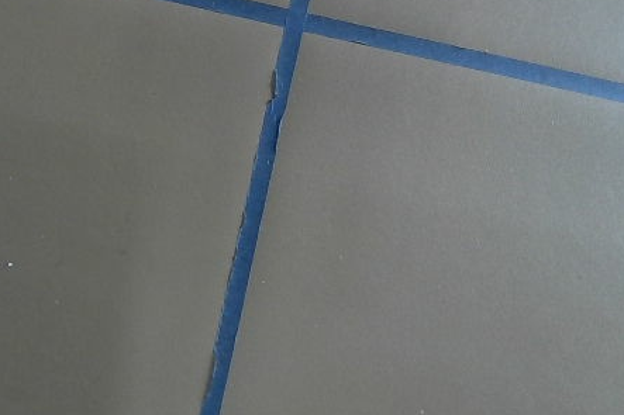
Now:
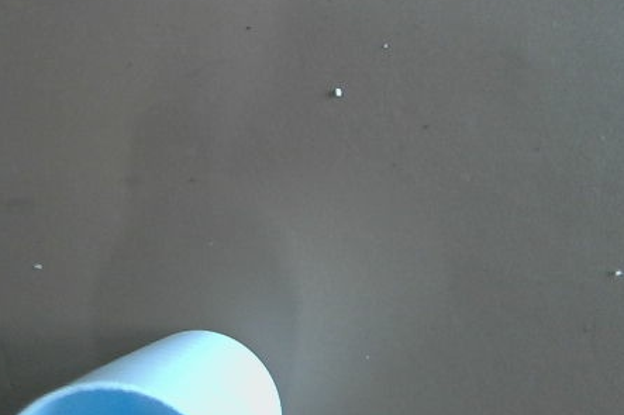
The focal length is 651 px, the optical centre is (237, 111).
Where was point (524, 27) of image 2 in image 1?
out of view
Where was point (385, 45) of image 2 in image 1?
out of view
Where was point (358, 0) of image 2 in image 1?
out of view
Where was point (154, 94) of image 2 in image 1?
out of view
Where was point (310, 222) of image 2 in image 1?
out of view
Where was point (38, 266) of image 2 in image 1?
out of view
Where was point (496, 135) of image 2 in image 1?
out of view
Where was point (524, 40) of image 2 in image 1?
out of view
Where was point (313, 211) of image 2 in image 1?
out of view
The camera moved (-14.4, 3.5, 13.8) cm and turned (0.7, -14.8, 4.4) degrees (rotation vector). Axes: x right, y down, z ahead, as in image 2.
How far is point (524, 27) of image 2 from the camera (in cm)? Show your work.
In image 1: out of view, so can't triangulate
Depth ≈ 22.3 cm
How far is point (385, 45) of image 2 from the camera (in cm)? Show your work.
In image 1: out of view, so can't triangulate
Depth ≈ 23.2 cm
